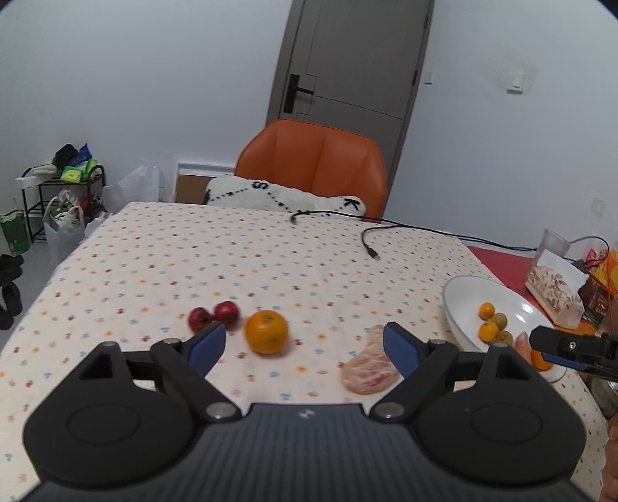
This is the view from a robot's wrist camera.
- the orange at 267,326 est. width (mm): 36
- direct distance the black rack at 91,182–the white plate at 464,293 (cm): 179.7
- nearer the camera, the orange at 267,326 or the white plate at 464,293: orange
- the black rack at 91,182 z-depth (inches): 50.2
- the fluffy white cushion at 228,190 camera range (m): 0.793
